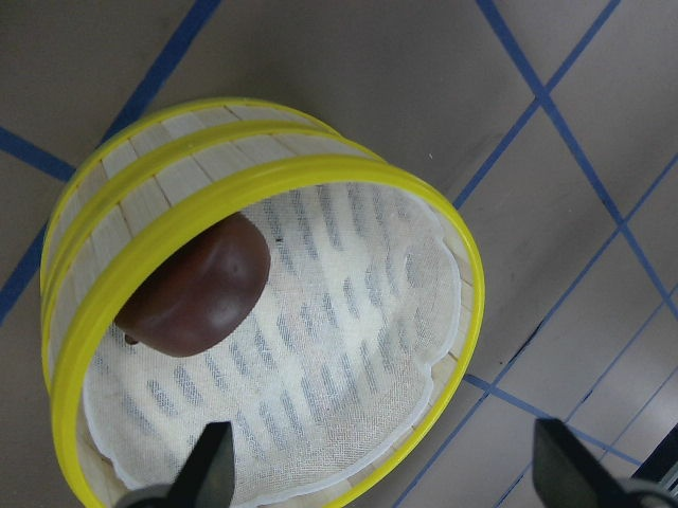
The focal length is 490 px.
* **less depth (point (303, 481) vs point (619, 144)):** Point (303, 481).
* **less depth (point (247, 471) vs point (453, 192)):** Point (247, 471).
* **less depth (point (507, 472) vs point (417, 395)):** Point (417, 395).
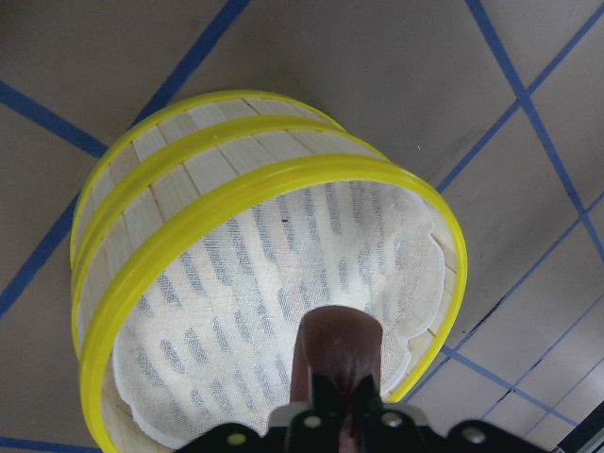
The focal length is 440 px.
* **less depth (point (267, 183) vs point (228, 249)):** Point (267, 183).
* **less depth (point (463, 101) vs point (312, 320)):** Point (312, 320).
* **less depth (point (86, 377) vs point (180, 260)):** Point (86, 377).
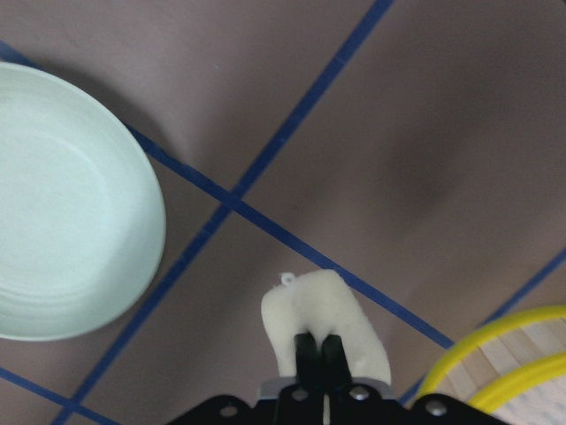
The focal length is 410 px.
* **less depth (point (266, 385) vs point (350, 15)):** Point (266, 385).
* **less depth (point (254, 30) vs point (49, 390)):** Point (254, 30).
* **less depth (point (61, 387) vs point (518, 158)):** Point (518, 158).
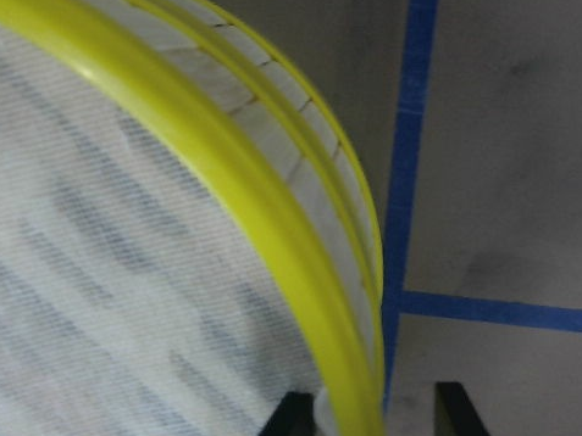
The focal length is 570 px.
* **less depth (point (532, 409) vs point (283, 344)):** Point (283, 344).
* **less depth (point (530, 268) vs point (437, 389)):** Point (437, 389).
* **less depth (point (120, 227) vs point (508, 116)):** Point (120, 227).
